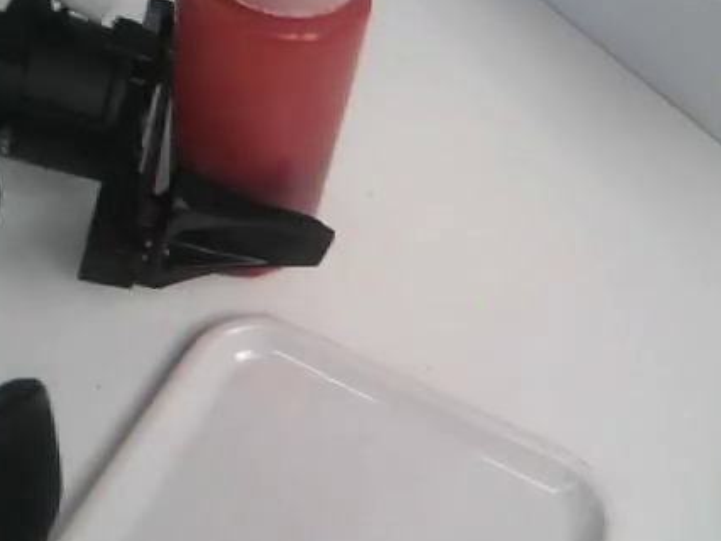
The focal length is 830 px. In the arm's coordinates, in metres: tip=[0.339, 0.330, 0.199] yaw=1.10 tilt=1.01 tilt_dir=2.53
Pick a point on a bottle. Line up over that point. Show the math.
Bottle: at (269, 80)
Spot straight below the gripper: below the picture
Gap right in the picture: about -0.020 m
Gap up in the picture: about 0.174 m
Picture right, in the arm's axes = (cos(yaw), sin(yaw)) = (cos(1.10), sin(1.10)) = (0.454, 0.891)
Picture up, in the arm's axes = (-sin(yaw), cos(yaw)) = (-0.891, 0.454)
Move = gap right * picture right + gap up * picture up = -0.020 * (0.454, 0.891) + 0.174 * (-0.891, 0.454) = (-0.164, 0.061) m
Goal = tip + move = (0.339, 0.330) + (-0.164, 0.061) = (0.175, 0.391) m
Distance to move = sqrt((-0.164)^2 + 0.061^2) = 0.175 m
Already lined up (within 0.02 m)? 0.175 >= 0.02, so no
